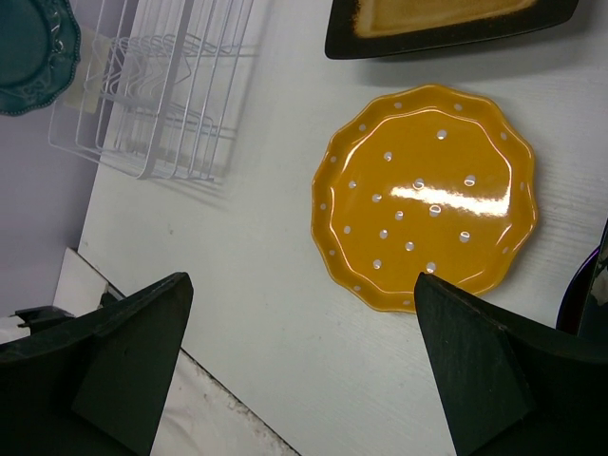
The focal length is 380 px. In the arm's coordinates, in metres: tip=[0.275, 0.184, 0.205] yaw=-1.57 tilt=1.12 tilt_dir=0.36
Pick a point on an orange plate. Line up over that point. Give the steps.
Orange plate: at (423, 182)
Going straight down, the gripper lands at: (449, 279)
Gap right in the picture ≈ -0.014 m
Gap up in the picture ≈ 0.082 m
Picture right, in the arm's axes = (cos(yaw), sin(yaw)) = (cos(-1.57), sin(-1.57)) = (0.001, -1.000)
Picture up, in the arm's axes = (-sin(yaw), cos(yaw)) = (1.000, 0.001)
Move = gap right * picture right + gap up * picture up = -0.014 * (0.001, -1.000) + 0.082 * (1.000, 0.001) = (0.082, 0.014) m
Goal = tip + move = (0.275, 0.184) + (0.082, 0.014) = (0.357, 0.198) m
Length of the move = sqrt(0.082^2 + 0.014^2) = 0.083 m
Already lined up (within 0.02 m)? 0.083 >= 0.02, so no
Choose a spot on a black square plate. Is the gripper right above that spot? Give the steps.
Black square plate: at (505, 26)
Going straight down, the gripper lands at: (449, 279)
Gap right in the picture ≈ 0.064 m
Gap up in the picture ≈ 0.172 m
Picture right, in the arm's axes = (cos(yaw), sin(yaw)) = (cos(-1.57), sin(-1.57)) = (0.001, -1.000)
Picture up, in the arm's axes = (-sin(yaw), cos(yaw)) = (1.000, 0.001)
Move = gap right * picture right + gap up * picture up = 0.064 * (0.001, -1.000) + 0.172 * (1.000, 0.001) = (0.172, -0.064) m
Goal = tip + move = (0.275, 0.184) + (0.172, -0.064) = (0.447, 0.120) m
Length of the move = sqrt(0.172^2 + (-0.064)^2) = 0.184 m
Lined up (within 0.02 m)? 0.184 >= 0.02, so no
